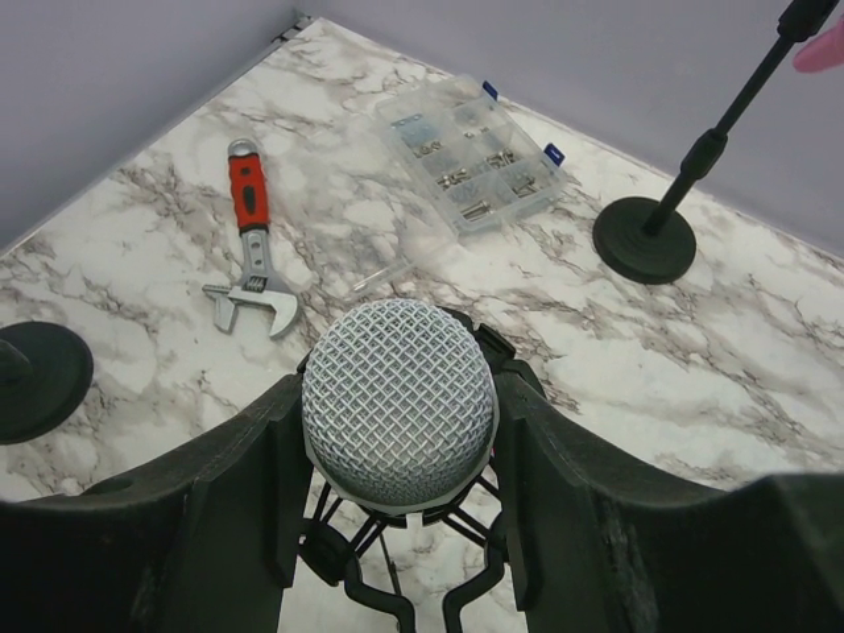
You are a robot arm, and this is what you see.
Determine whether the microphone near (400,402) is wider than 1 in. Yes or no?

Yes

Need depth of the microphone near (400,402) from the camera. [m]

0.117 m

